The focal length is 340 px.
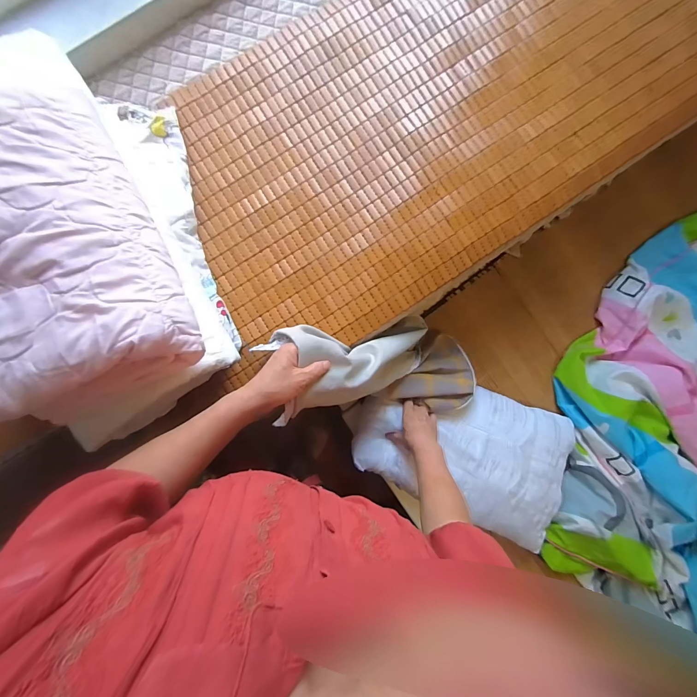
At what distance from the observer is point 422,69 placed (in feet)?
2.092

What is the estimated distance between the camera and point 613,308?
86.8 cm

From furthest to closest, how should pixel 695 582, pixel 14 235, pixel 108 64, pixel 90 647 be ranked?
1. pixel 695 582
2. pixel 108 64
3. pixel 14 235
4. pixel 90 647

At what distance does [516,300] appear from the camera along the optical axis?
2.837ft

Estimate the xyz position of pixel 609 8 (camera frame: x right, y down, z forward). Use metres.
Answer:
(0.499, -0.650, 0.647)

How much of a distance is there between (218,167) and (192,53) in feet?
0.715

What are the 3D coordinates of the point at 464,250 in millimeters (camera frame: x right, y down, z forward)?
(214, -182, 624)

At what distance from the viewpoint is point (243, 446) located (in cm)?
71.9

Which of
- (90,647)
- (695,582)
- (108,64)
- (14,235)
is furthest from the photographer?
(695,582)

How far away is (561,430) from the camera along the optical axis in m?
0.817

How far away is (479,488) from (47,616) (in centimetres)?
74.5

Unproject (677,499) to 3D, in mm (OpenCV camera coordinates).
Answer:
(751, 345, 770)

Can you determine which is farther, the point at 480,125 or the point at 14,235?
the point at 480,125

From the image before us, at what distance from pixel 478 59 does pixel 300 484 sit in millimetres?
811

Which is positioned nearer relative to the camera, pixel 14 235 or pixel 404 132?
pixel 14 235

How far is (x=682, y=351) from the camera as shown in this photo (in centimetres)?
86.5

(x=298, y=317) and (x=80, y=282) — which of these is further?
(x=298, y=317)

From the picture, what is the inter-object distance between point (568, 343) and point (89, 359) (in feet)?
3.331

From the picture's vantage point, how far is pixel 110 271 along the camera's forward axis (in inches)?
14.92

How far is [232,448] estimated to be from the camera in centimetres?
70.6

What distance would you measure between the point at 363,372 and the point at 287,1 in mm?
709

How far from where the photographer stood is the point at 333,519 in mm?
337

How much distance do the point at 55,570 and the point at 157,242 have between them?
1.184 feet
